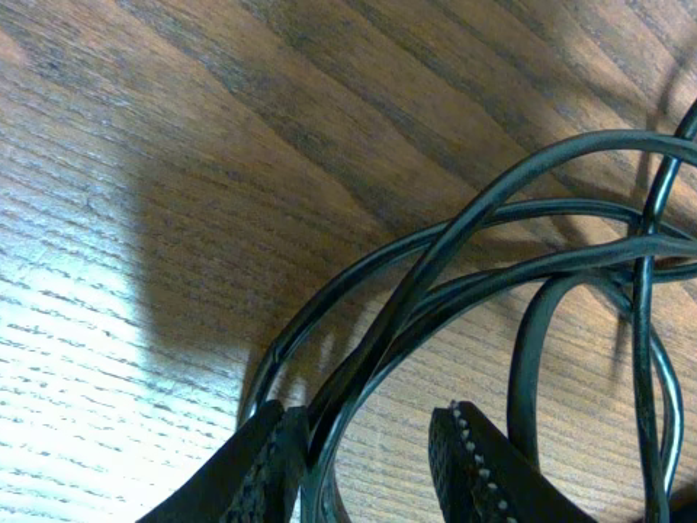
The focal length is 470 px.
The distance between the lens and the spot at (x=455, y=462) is 6.8 centimetres.
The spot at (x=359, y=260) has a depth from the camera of 11.1 centimetres.
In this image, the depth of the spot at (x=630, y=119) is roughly 12.1 centimetres.
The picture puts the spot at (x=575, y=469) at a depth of 14.3 centimetres.
